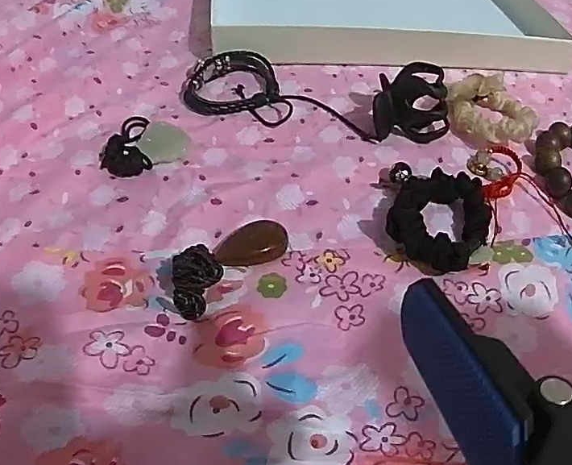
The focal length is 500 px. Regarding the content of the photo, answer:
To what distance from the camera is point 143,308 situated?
21.4 cm

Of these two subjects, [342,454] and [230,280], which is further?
[230,280]

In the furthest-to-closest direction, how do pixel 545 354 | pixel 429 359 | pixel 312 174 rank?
pixel 312 174 > pixel 545 354 > pixel 429 359

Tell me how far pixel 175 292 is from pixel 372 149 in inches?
6.03

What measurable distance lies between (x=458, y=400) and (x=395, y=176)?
19.7 centimetres

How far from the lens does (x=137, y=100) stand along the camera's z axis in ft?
1.038

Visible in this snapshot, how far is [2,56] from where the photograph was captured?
33.2cm

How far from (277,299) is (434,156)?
0.469 ft

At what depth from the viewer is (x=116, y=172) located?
26.9 cm

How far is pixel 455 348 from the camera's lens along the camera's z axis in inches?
3.61

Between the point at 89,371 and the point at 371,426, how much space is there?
0.116m

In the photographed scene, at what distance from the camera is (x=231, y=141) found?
0.299 m

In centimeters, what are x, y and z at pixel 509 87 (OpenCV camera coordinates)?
(18.6, -10.8, 36.6)

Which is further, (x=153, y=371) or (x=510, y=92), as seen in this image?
(x=510, y=92)

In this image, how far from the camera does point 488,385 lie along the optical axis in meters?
0.079

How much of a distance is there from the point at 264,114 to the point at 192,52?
100 millimetres

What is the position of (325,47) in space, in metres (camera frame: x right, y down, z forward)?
(0.032, -0.135, 0.351)

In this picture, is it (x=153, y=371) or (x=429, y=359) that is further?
(x=153, y=371)

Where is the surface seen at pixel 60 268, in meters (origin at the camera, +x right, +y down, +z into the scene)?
(-0.106, 0.020, 0.222)

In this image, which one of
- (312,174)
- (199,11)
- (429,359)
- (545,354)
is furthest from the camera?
(199,11)

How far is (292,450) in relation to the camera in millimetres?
177

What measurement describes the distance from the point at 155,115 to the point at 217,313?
155mm

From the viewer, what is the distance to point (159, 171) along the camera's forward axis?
276 mm
